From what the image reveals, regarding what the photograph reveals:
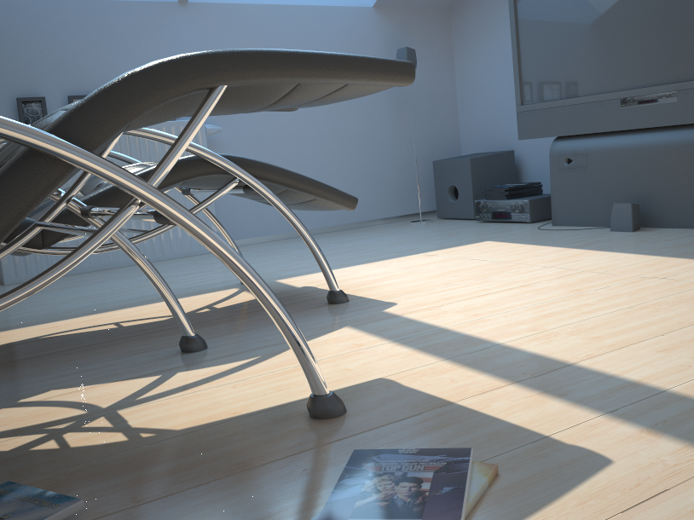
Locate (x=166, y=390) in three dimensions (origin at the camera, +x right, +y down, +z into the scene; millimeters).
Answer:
(-418, 301, 1772)

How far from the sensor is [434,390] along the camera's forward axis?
1.57 metres

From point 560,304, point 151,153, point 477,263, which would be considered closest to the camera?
point 560,304

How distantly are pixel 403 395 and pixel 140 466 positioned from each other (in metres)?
0.53

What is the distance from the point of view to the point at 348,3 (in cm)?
510

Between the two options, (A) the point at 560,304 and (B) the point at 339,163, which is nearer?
(A) the point at 560,304

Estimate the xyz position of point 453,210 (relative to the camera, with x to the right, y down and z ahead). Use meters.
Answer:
(0.72, -0.34, 5.13)

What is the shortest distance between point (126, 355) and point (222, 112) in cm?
82

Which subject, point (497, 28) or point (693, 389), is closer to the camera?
point (693, 389)

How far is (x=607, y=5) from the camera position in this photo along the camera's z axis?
3776 mm

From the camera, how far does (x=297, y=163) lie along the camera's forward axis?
497 centimetres

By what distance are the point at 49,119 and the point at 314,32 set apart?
3.47 meters

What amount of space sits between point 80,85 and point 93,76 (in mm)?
91

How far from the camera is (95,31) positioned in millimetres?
4266

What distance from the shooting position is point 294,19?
489 centimetres

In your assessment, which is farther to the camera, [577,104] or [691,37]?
[577,104]

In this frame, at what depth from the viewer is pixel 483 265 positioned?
309cm

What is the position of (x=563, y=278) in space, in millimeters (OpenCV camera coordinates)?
(760, 64, 2642)

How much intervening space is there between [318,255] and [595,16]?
2256mm

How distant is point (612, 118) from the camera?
385 centimetres

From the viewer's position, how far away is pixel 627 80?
3.75 metres

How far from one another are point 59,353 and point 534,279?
1590mm

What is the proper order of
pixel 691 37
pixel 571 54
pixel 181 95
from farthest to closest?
pixel 571 54 > pixel 691 37 > pixel 181 95
